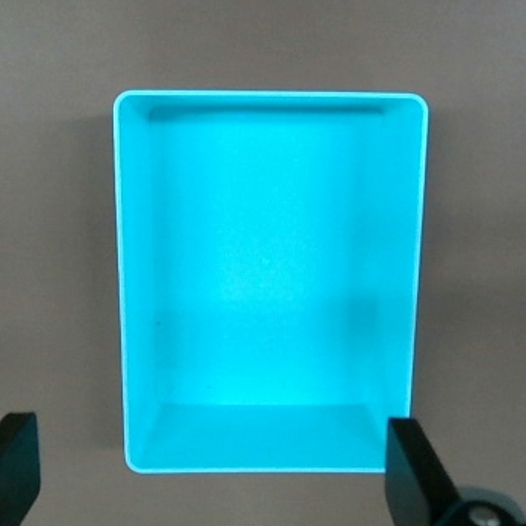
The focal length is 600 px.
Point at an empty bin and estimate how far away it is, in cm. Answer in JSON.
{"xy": [272, 290], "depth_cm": 56.8}
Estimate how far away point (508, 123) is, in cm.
55.1
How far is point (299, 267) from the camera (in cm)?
56.5
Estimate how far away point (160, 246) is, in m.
0.560
